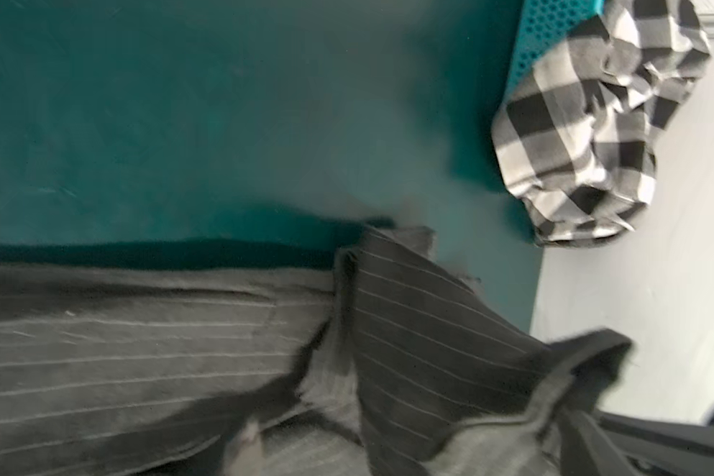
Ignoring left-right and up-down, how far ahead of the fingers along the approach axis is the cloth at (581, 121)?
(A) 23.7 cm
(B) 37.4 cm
(B)
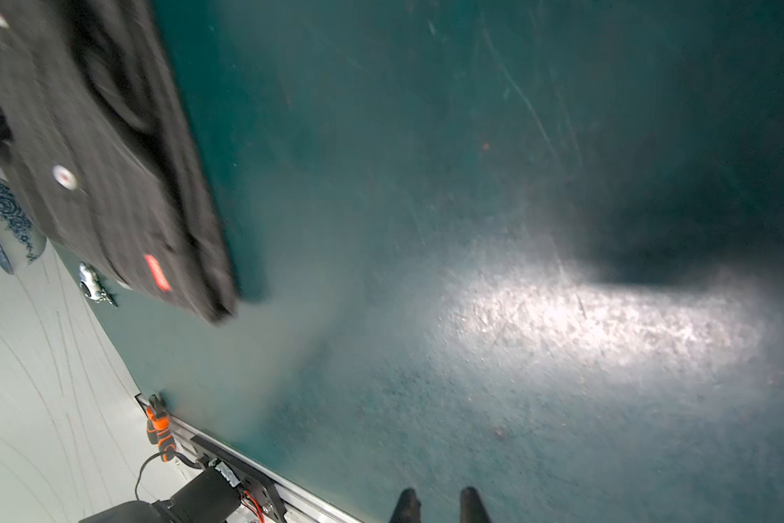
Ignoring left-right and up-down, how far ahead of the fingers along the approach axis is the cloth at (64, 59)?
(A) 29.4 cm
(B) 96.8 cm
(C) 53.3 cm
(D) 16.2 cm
(D)
